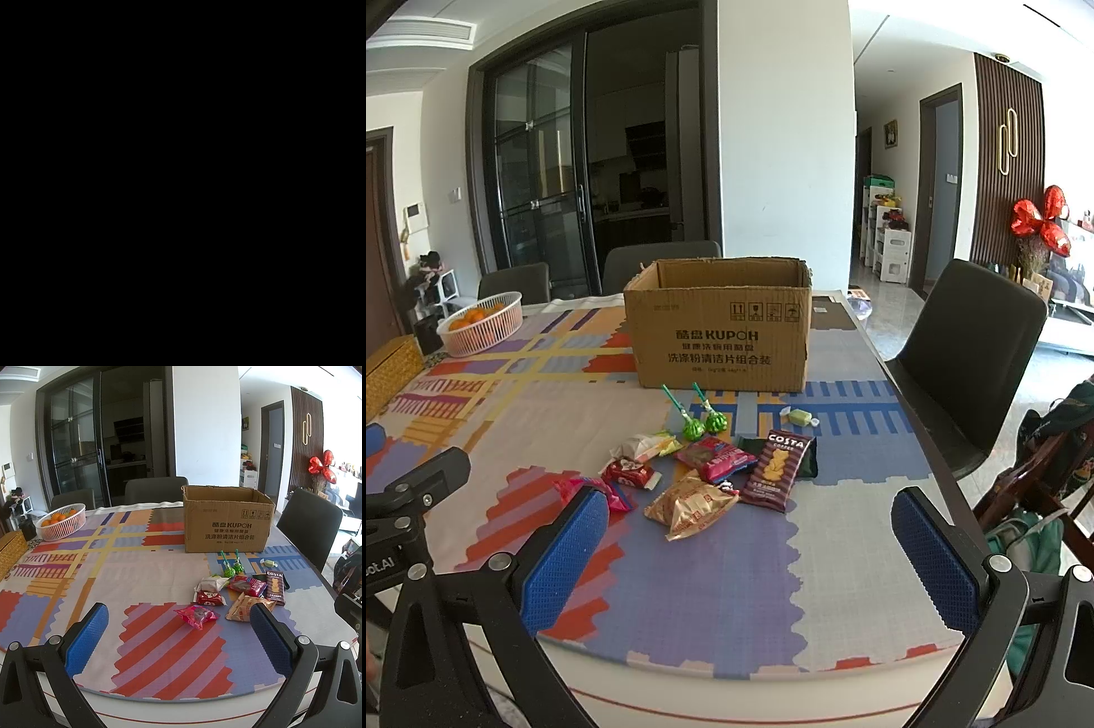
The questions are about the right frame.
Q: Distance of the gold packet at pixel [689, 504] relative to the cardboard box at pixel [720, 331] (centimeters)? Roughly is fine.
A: The distance is about 22 cm.
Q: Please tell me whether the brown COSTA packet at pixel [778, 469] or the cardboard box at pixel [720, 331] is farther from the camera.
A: That would be the cardboard box.
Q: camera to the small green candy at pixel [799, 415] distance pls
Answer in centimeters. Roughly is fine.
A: 40 cm from the camera.
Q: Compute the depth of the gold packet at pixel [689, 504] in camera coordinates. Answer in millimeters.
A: Approximately 262 mm.
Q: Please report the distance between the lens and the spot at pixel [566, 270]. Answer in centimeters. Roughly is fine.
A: Depth: 182 cm.
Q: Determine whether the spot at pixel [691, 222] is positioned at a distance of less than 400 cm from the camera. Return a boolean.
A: True
